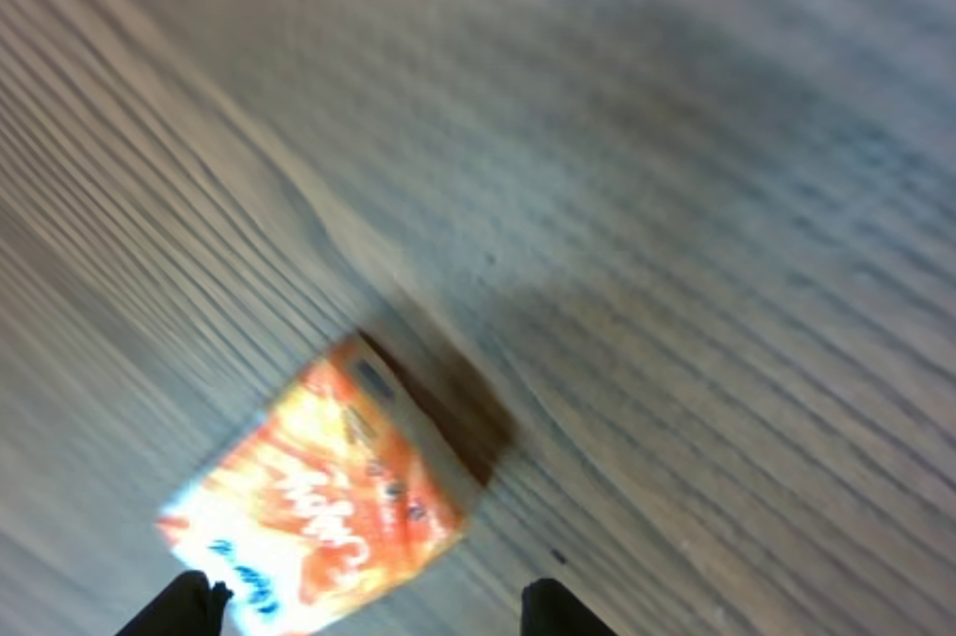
the packet at (316, 520) physical width: 2.7 in
the packet at (316, 520) depth (from camera): 6.6 in
